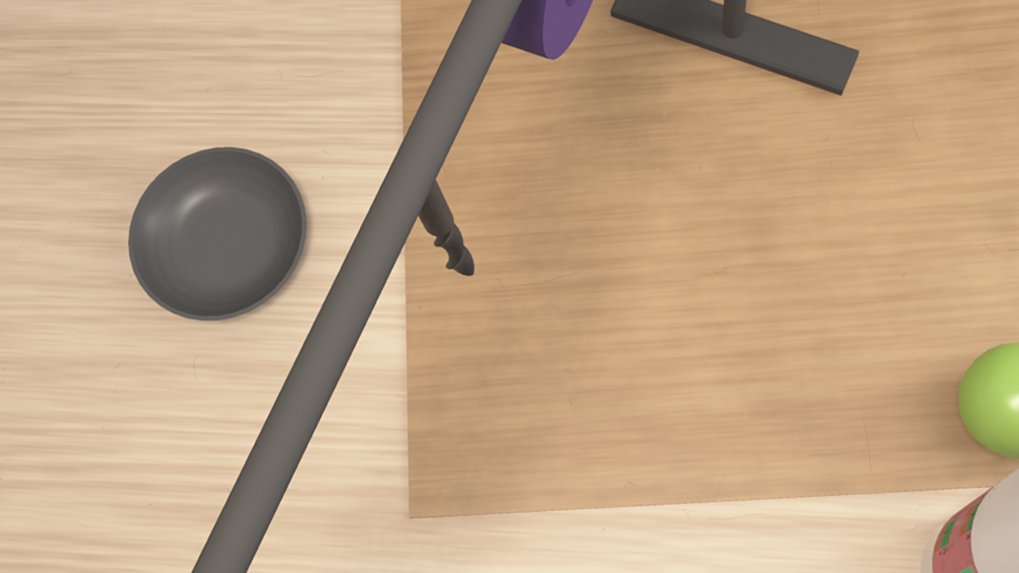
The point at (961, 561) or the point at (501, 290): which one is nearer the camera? the point at (961, 561)
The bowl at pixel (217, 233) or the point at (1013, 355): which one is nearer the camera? the point at (1013, 355)
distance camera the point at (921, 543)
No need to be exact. 81 cm
